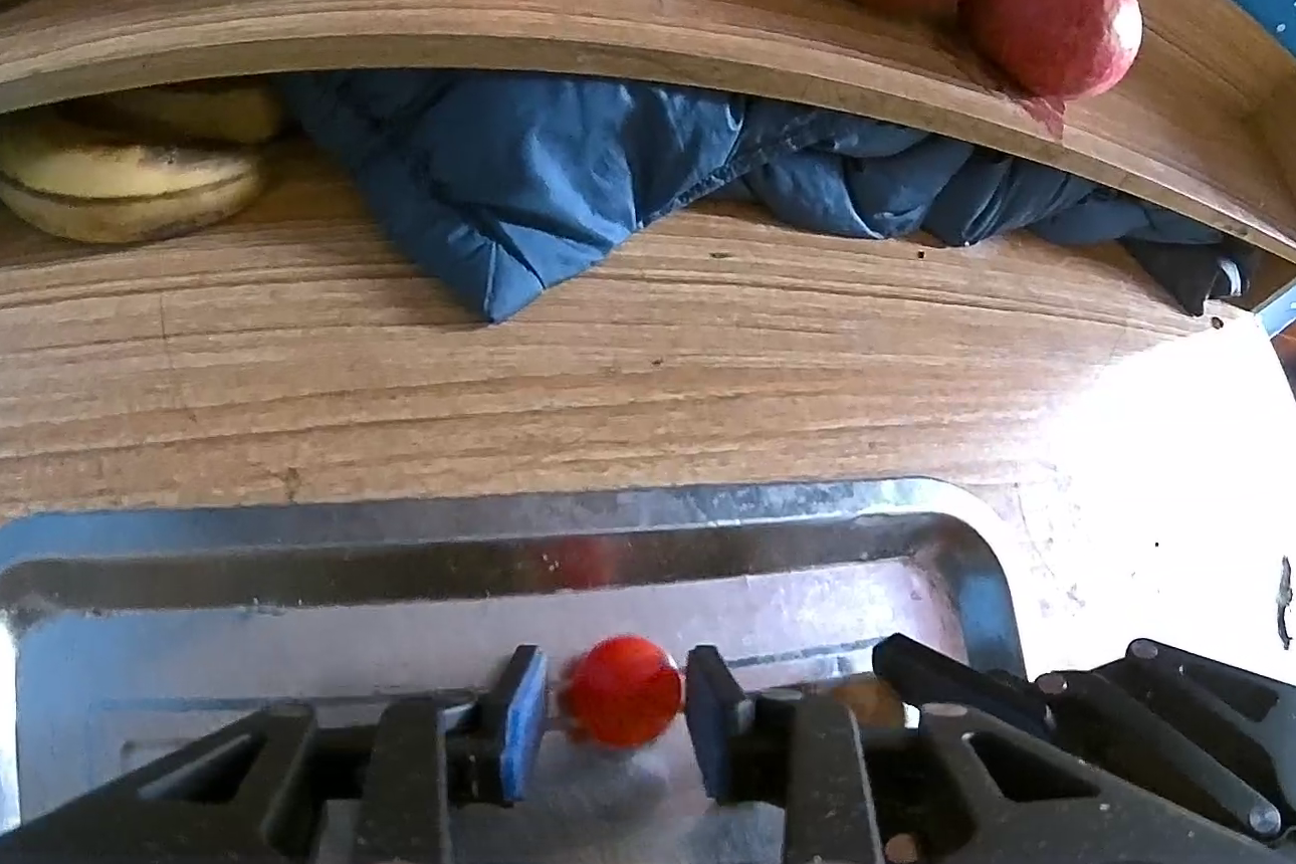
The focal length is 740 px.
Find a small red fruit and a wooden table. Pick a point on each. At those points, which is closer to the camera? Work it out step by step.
Small red fruit: at (622, 688), depth ≈ 15.8 cm
Wooden table: at (1141, 430), depth ≈ 25.9 cm
Comparison: 15.8 < 25.9
Closer: small red fruit
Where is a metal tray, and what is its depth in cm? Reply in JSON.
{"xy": [448, 536], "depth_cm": 16.4}
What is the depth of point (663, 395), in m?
0.210
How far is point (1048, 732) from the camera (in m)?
0.136
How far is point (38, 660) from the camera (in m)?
0.139
